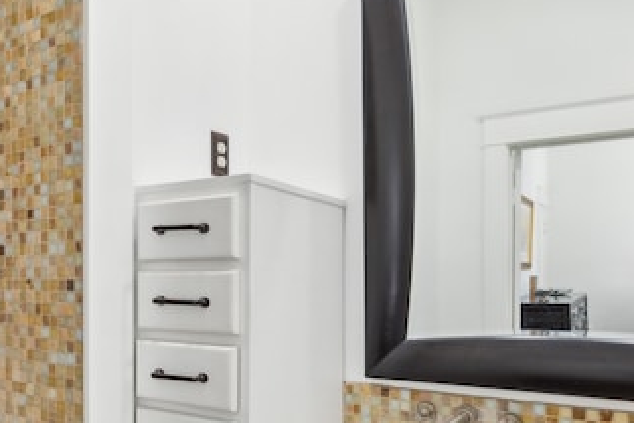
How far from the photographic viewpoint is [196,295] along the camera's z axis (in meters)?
1.27

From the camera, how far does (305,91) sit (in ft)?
5.61

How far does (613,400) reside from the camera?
129cm

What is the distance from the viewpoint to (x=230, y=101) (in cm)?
170

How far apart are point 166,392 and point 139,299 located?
0.22 metres

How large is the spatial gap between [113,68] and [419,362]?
3.15 ft

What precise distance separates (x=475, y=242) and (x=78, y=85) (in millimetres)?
956

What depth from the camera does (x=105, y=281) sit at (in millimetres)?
1273

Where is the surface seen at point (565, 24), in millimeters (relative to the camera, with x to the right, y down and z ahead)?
(531, -394, 1430)

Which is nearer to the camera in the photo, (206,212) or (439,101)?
(206,212)

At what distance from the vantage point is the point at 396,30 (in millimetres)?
1570

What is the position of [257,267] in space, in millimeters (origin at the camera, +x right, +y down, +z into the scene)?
(-125, 120, 1267)

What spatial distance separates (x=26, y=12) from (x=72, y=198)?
0.45 m

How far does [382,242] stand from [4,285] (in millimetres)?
907

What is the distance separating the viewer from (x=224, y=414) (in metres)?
1.22

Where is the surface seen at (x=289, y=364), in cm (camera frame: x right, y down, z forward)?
(-6, 35, 136)

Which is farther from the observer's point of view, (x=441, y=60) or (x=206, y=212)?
(x=441, y=60)

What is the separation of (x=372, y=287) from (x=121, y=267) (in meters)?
0.61

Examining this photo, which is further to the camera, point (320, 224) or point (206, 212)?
point (320, 224)

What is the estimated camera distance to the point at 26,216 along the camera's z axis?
136 centimetres

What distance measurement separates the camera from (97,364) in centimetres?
124
